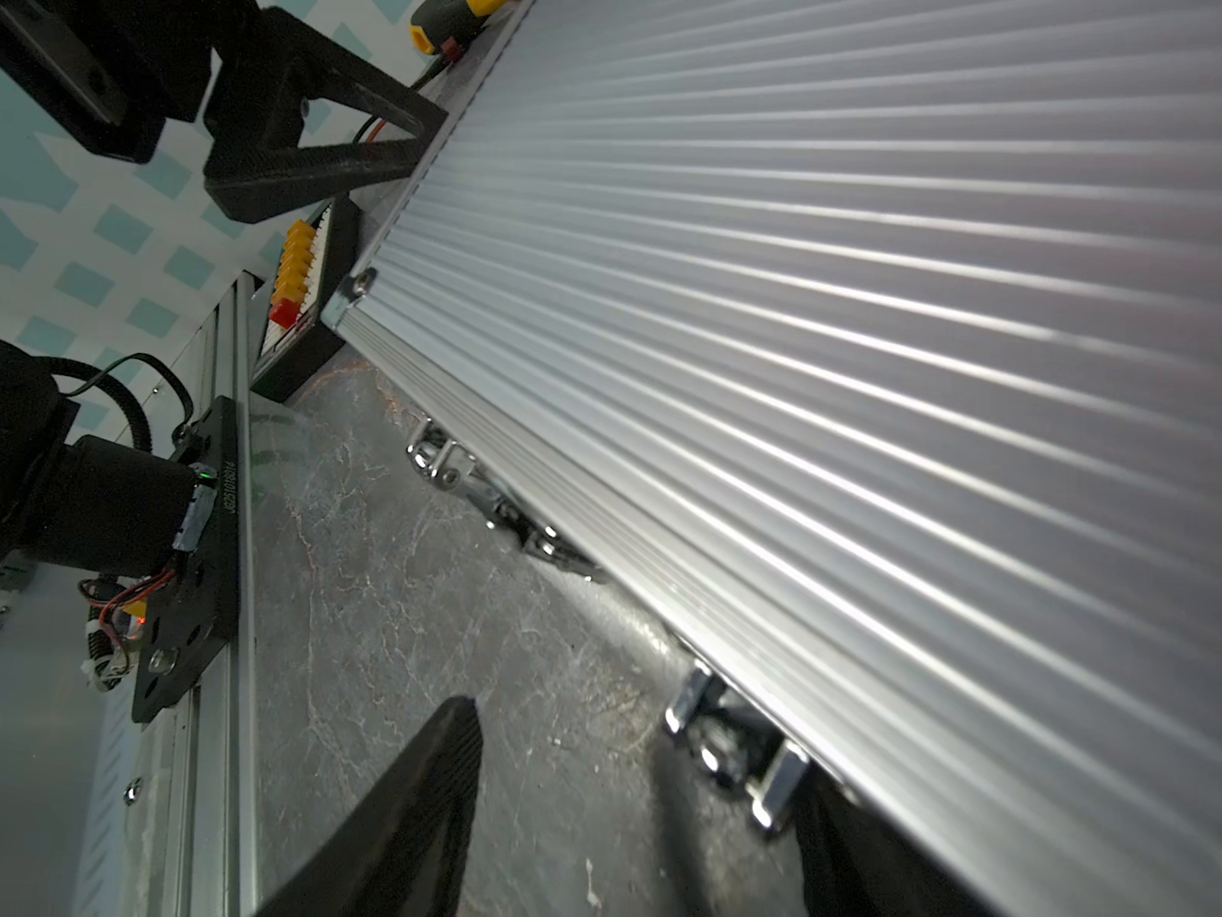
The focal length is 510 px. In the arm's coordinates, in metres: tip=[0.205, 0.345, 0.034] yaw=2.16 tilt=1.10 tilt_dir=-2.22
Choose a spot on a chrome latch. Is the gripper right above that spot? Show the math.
Chrome latch: at (735, 755)
Spot straight below the gripper: (682, 743)
Error right in the picture: about 0.012 m
Error up in the picture: about -0.002 m
Picture right, in the arm's axes = (cos(yaw), sin(yaw)) = (cos(2.16), sin(2.16)) = (-0.556, 0.831)
Picture up, in the arm's axes = (-sin(yaw), cos(yaw)) = (-0.831, -0.556)
Move = error right * picture right + error up * picture up = 0.012 * (-0.556, 0.831) + (-0.002) * (-0.831, -0.556) = (-0.005, 0.011) m
Goal = tip + move = (0.205, 0.345) + (-0.005, 0.011) = (0.200, 0.356) m
Length of the move = sqrt((-0.005)^2 + 0.011^2) = 0.012 m
Lined up (within 0.02 m)? 0.012 < 0.02, so yes
